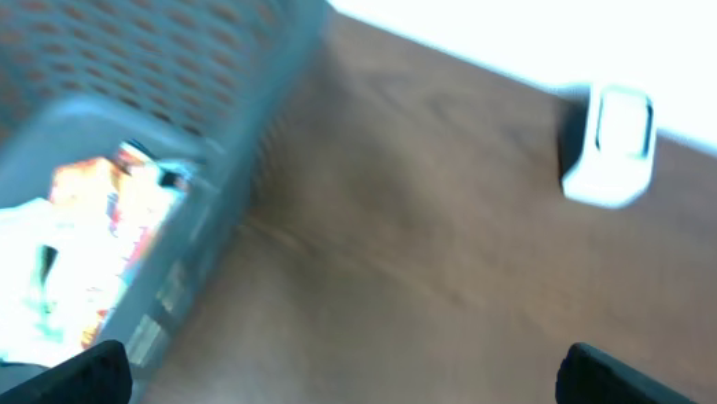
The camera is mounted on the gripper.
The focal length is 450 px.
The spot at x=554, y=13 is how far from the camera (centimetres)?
The camera is 52.2 centimetres from the spot at x=554, y=13.
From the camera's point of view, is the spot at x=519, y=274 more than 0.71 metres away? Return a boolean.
False
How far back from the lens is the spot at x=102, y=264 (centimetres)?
That's 36.0 centimetres.
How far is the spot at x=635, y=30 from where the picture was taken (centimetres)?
That's 51.9 centimetres.
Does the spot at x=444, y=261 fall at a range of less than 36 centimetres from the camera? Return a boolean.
False
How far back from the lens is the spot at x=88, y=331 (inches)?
Maybe 13.3 inches.
